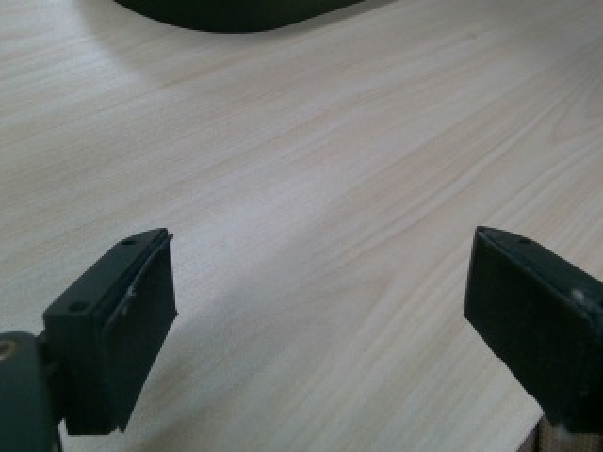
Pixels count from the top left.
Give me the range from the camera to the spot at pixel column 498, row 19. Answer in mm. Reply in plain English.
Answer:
About 273 millimeters from the camera.
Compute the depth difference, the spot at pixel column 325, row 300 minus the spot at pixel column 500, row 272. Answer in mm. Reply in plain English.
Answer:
The spot at pixel column 325, row 300 sits 60 millimeters further back.
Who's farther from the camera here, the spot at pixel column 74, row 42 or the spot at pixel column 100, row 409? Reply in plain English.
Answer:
Farther: the spot at pixel column 74, row 42
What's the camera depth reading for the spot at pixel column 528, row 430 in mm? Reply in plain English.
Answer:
It's roughly 145 millimeters from the lens.
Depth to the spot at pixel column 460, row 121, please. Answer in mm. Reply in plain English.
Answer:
Close to 213 millimeters.
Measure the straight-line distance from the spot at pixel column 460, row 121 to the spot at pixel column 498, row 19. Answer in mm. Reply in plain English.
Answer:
112 millimeters
